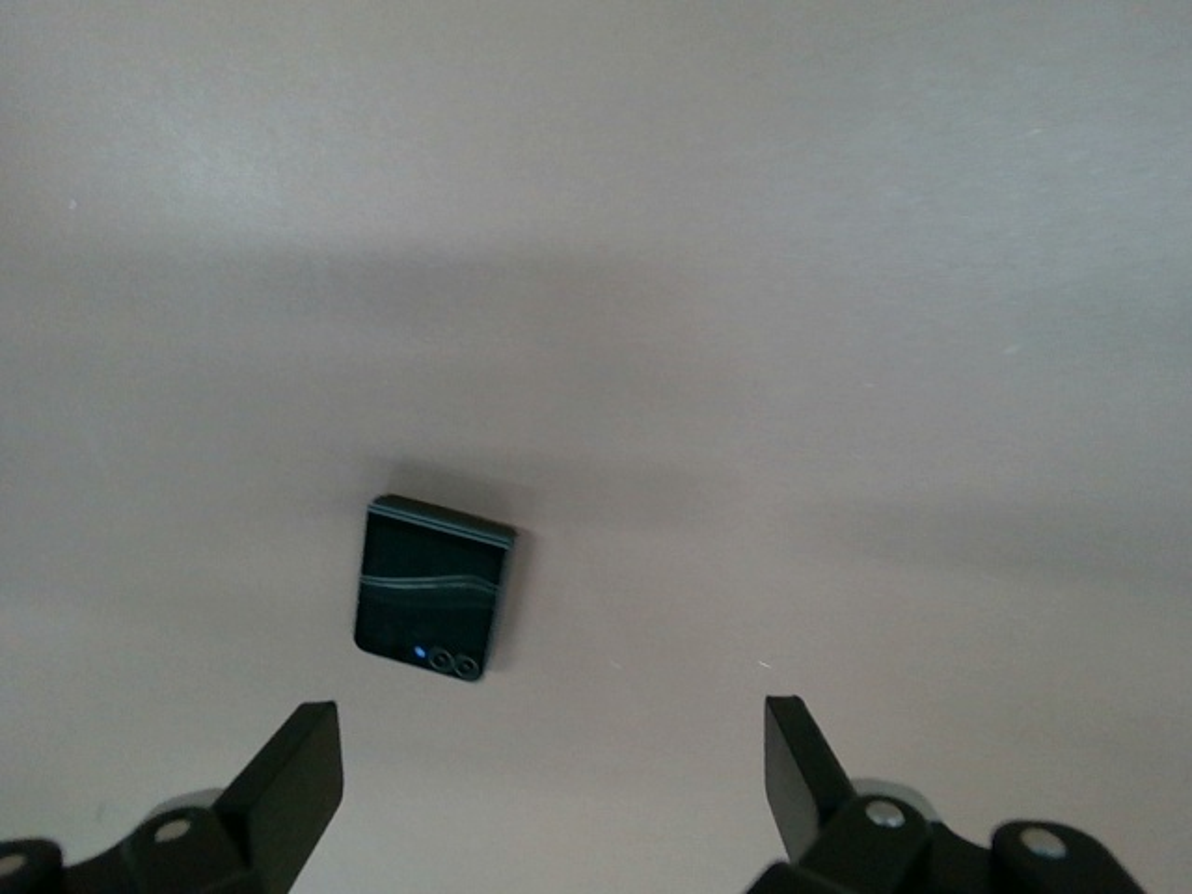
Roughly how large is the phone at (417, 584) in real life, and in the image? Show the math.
True size ~ 6.9 cm
Opposite edges: (360, 571), (496, 603)
Size in pixels = sqrt((496 - 360)**2 + (603 - 571)**2) = 140 px
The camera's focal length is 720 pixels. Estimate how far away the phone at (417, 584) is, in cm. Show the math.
Depth = focal length * true size / size in pixels = 720 * 6.9 / 140 = 35.5 cm
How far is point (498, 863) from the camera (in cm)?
40.7
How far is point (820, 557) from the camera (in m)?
0.33
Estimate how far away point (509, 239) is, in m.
0.31
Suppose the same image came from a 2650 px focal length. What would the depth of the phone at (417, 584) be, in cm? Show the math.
Depth = focal length * true size / size in pixels = 2650 * 6.9 / 140 = 130.6 cm
